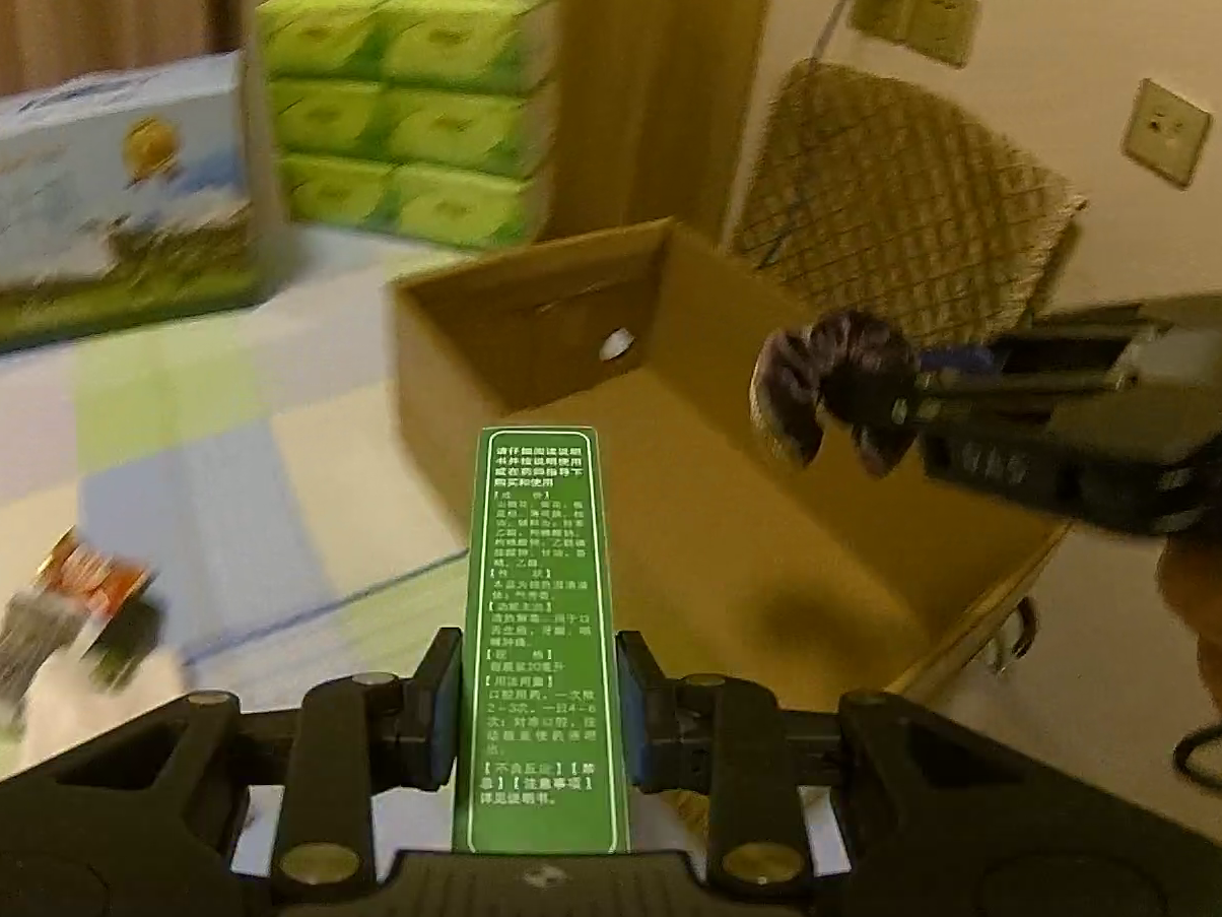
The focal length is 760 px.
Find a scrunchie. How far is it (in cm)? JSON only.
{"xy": [828, 397], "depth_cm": 25.4}
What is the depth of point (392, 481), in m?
0.50
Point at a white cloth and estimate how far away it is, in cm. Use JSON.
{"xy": [87, 702], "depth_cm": 31.3}
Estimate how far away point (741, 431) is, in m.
0.54
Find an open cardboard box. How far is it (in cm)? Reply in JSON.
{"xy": [666, 468], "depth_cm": 52.6}
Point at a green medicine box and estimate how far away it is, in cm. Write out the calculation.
Location: (541, 620)
Edges: (464, 640), (613, 640)
Size in pixels = 613 - 464 = 149 px
Real size ≈ 2.9 cm
Distance = focal length · real size / size in pixels = 760 · 2.9 / 149 = 14.8 cm
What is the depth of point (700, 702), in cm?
10.3
